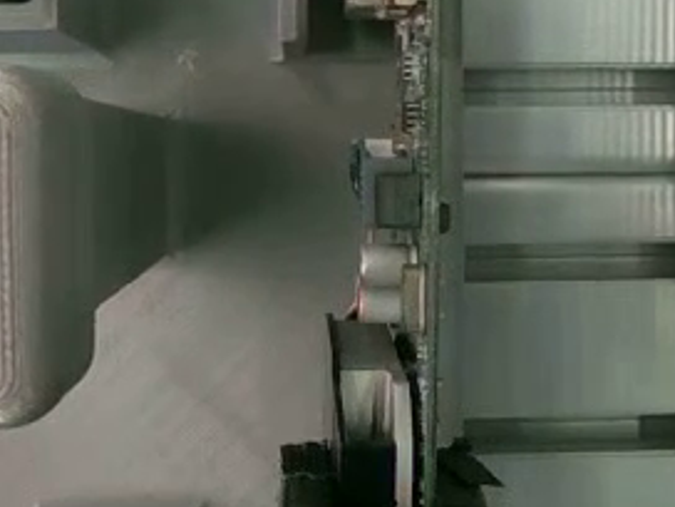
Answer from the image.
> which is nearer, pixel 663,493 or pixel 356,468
pixel 356,468
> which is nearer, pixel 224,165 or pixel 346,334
pixel 346,334
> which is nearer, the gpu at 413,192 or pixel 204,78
gpu at 413,192
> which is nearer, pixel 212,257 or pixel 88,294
pixel 88,294
